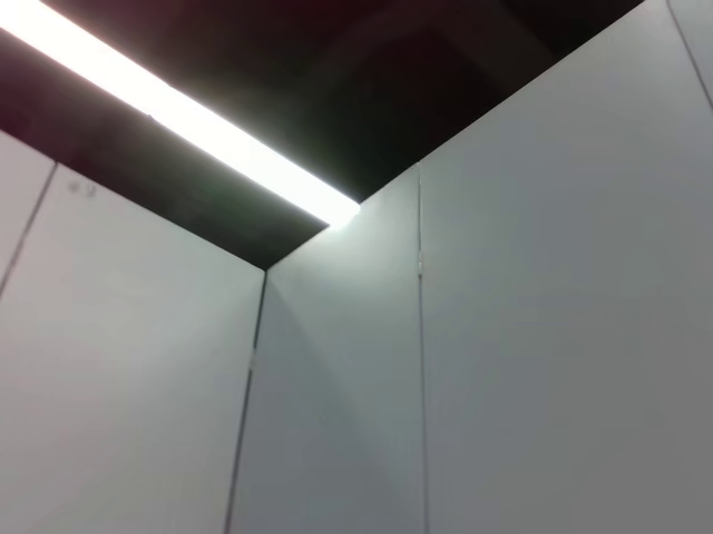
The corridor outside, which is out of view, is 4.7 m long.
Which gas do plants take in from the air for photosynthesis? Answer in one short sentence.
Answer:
Plants take in carbon dioxide for photosynthesis.
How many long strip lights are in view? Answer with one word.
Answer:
One
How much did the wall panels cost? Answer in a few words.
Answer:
Can't tell from the photo.
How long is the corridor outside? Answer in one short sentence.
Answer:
The corridor outside is 4.7 m long.
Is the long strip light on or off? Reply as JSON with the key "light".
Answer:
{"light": "on"}
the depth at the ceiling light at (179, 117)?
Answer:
About 113.4 centimeters from the camera.
